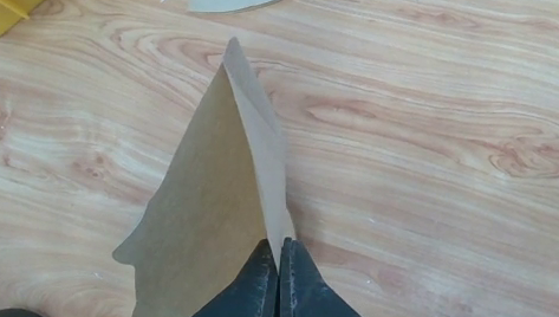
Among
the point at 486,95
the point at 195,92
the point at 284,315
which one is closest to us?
the point at 284,315

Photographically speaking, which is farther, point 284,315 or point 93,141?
point 93,141

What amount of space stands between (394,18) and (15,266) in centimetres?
33.0

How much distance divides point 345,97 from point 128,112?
160mm

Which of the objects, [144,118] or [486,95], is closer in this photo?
[486,95]

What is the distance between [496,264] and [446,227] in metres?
0.04

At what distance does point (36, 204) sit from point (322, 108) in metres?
0.23

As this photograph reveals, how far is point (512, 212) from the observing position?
1.062 ft

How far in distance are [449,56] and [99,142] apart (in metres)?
0.26

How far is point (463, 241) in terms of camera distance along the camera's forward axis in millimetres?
326

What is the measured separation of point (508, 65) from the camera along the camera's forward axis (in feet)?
1.10

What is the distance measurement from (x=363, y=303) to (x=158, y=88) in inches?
8.31

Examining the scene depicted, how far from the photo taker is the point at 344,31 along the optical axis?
35.9 centimetres

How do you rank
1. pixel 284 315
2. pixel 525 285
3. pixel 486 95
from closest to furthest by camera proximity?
pixel 284 315 → pixel 525 285 → pixel 486 95

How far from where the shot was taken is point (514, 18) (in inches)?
13.41

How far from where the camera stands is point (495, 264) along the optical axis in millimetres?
321

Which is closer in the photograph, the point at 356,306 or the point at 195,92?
the point at 356,306

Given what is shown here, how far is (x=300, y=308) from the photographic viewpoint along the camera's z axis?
90 mm

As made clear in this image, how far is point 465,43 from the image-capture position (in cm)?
34.4

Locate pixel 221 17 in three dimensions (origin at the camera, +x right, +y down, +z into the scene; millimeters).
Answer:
(-42, -102, 376)

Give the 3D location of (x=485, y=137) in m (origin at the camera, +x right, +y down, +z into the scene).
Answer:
(0.135, -0.013, 0.333)

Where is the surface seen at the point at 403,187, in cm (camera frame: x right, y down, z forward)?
(8.3, 2.0, 33.7)

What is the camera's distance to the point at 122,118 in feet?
1.24
